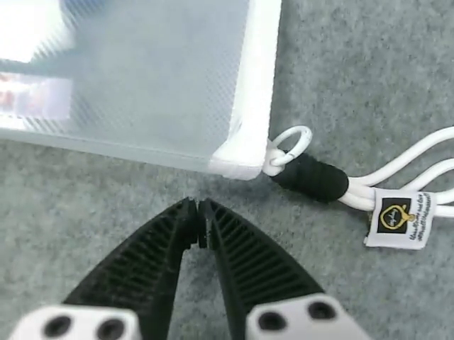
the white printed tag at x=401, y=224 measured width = 0.028 m
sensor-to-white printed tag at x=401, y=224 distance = 0.148 m
